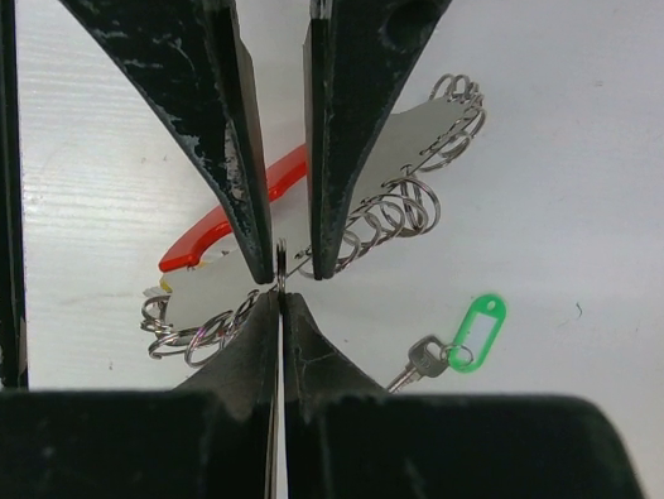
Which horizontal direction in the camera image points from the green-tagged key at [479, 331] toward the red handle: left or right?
left

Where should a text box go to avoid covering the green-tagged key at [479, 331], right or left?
left

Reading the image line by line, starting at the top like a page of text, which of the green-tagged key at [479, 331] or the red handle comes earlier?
the red handle

